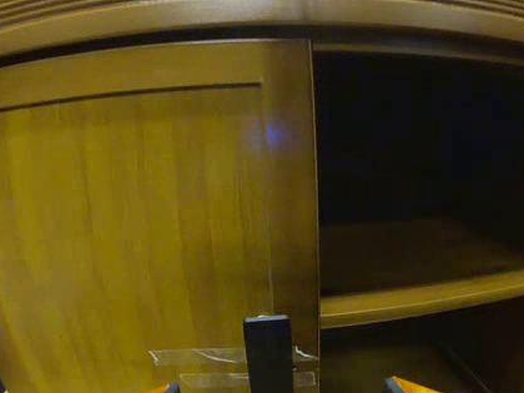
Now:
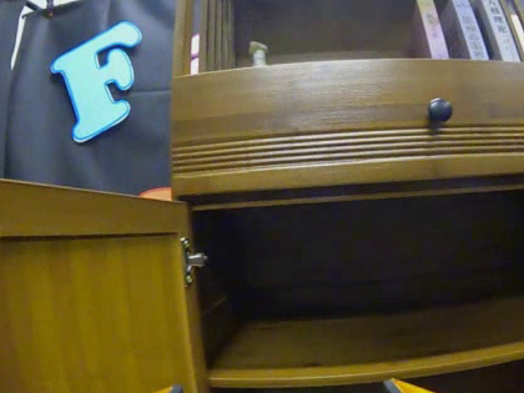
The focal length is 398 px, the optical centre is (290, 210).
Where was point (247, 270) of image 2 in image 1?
hidden
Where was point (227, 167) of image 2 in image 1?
out of view
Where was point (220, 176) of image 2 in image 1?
out of view
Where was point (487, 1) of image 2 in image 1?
out of view
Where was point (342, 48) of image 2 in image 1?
out of view
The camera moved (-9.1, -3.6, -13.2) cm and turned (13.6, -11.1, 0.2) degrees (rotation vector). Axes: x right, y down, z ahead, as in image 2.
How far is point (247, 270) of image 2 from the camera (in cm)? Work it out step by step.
In image 1: hidden, so can't triangulate
Depth by eye ≈ 68.6 cm
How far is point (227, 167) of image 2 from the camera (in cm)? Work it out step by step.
In image 1: out of view, so can't triangulate
Depth by eye ≈ 37.0 cm
